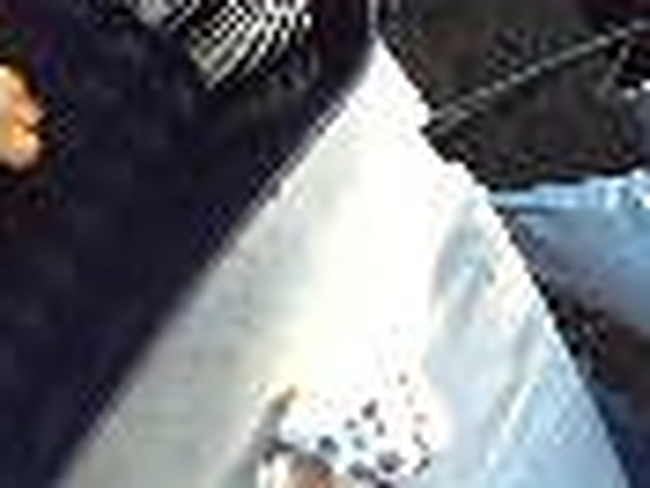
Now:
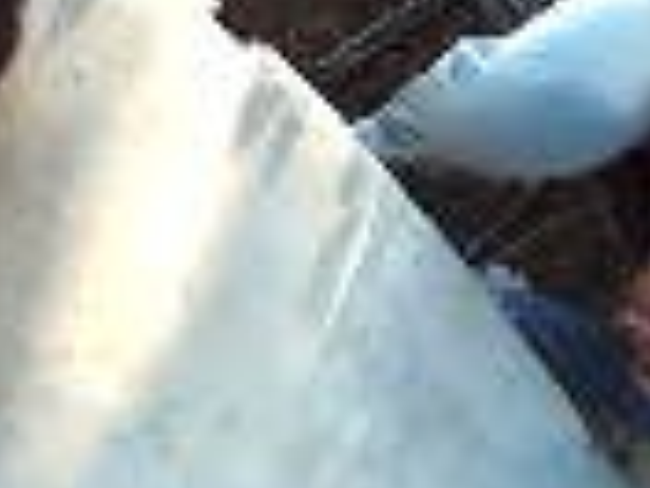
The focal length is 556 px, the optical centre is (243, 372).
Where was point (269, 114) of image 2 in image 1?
[465, 259]
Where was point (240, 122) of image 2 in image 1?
[438, 267]
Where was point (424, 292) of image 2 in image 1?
[564, 448]
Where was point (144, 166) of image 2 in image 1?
[334, 315]
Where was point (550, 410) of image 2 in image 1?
out of view
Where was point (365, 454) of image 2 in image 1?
out of view
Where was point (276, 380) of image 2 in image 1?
out of view
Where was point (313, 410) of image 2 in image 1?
out of view
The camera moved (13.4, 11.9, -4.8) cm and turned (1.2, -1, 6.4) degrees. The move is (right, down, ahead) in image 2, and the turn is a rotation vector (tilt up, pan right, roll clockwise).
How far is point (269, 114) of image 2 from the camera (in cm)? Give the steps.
In image 1: (465, 259)
Lens distortion: too large to triangulate
Estimated depth ~ 42.6 cm
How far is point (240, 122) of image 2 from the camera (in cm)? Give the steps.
In image 1: (438, 267)
Lens distortion: too large to triangulate
Estimated depth ~ 41.9 cm
